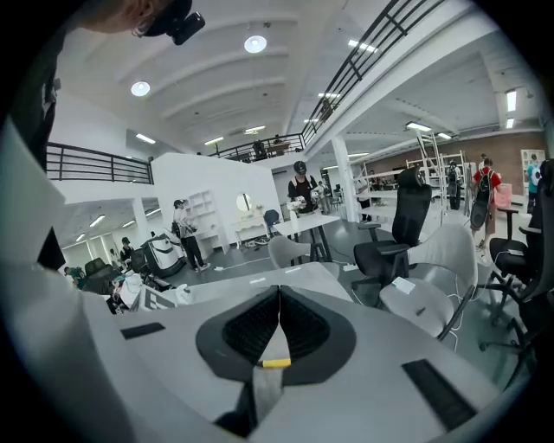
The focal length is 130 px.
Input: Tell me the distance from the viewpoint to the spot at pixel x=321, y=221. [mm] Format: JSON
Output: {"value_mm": 1486}
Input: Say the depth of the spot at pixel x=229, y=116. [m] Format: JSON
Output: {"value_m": 5.485}
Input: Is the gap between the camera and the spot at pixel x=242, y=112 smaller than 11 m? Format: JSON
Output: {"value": true}
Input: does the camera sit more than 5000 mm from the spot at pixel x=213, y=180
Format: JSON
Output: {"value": false}
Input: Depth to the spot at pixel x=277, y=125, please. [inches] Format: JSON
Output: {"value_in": 289.9}
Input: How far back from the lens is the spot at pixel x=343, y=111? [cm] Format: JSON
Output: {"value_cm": 213.3}
